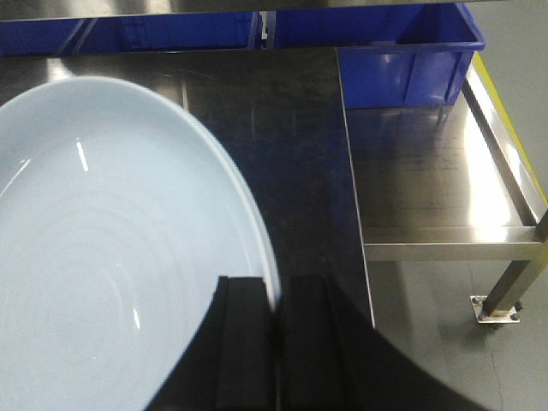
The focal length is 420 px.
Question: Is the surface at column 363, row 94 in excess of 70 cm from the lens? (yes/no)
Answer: Yes

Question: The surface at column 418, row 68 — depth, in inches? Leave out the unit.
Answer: 40.2

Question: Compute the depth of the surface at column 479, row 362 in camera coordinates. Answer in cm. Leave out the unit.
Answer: 105.4

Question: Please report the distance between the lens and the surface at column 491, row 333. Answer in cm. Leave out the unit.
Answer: 110.1

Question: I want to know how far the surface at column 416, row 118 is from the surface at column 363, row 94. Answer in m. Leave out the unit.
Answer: 0.145

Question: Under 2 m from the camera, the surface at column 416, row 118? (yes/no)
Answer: Yes

